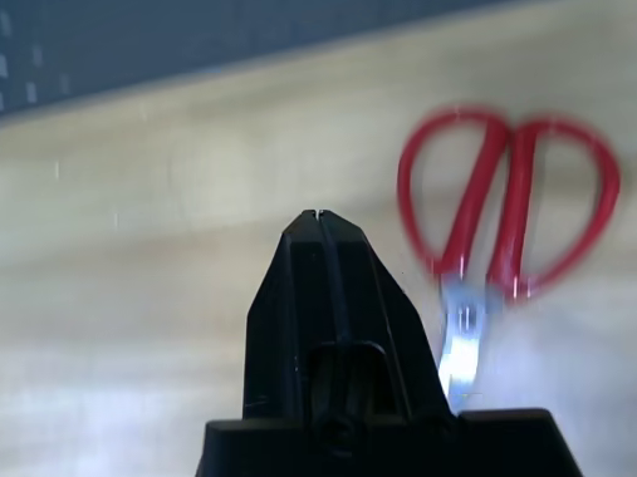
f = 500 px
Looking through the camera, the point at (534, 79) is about 22.6 cm away.
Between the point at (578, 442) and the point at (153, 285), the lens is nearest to the point at (578, 442).
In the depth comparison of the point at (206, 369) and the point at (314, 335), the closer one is the point at (314, 335).
